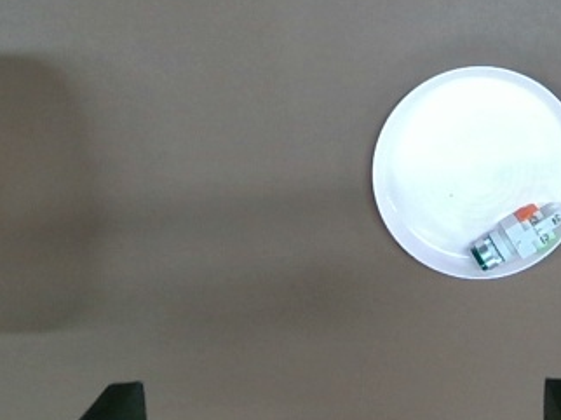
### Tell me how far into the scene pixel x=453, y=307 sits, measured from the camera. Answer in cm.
60.5 cm.

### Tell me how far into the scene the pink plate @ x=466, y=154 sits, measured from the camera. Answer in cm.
57.6 cm.

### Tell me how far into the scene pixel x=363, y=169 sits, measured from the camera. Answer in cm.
59.9 cm.

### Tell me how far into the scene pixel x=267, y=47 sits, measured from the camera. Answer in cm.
59.6 cm.

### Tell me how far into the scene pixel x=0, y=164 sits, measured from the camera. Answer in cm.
66.3 cm.

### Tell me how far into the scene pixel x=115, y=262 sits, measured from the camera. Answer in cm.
65.9 cm.

